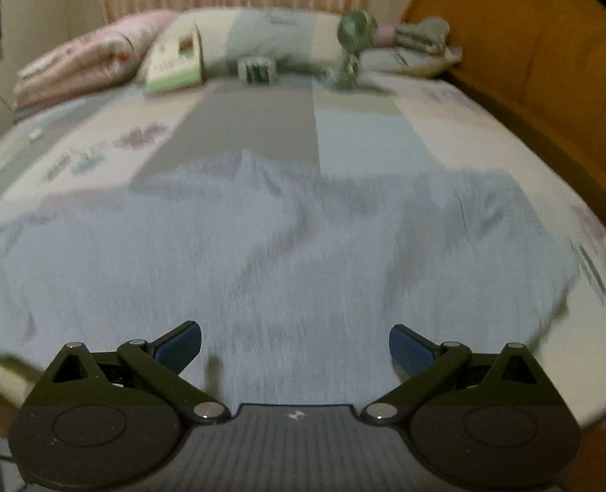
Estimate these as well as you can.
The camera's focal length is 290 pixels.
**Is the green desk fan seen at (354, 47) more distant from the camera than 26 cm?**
yes

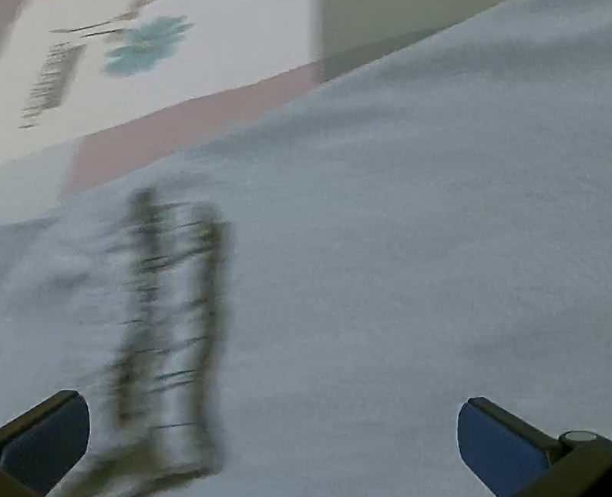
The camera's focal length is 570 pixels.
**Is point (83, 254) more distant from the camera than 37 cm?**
no

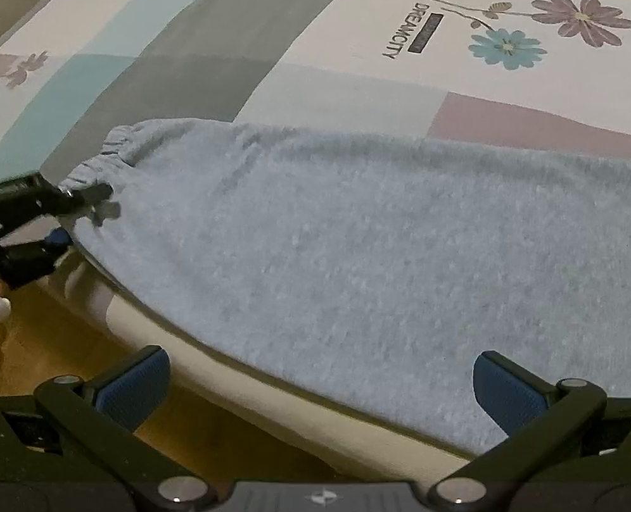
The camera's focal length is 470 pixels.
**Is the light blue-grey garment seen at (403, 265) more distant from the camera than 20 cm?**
yes

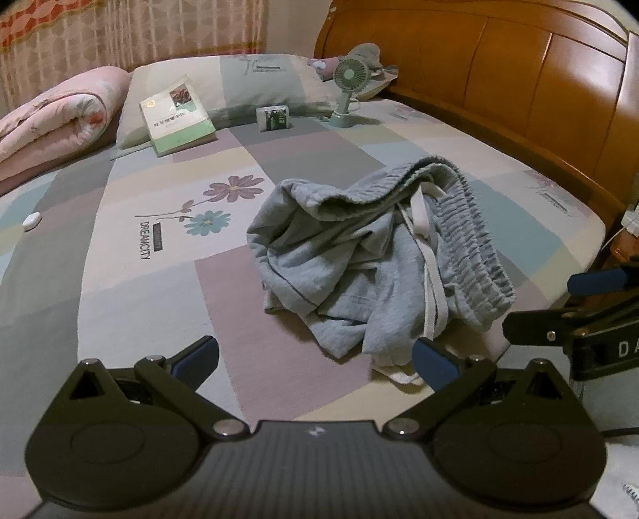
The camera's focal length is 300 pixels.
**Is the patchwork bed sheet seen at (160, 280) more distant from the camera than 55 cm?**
no

